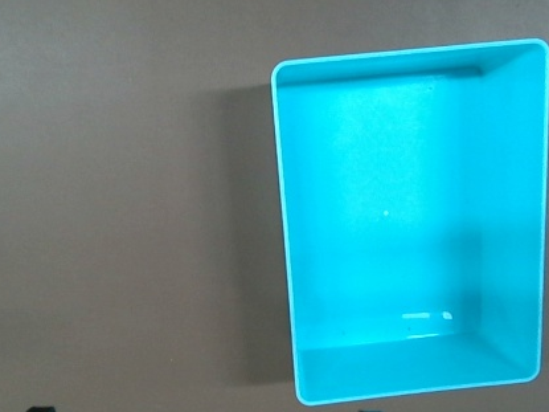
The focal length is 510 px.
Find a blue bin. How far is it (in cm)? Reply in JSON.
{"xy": [410, 219], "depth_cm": 56.5}
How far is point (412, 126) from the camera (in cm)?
54.4
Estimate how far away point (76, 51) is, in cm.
51.7
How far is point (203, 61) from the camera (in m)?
0.52
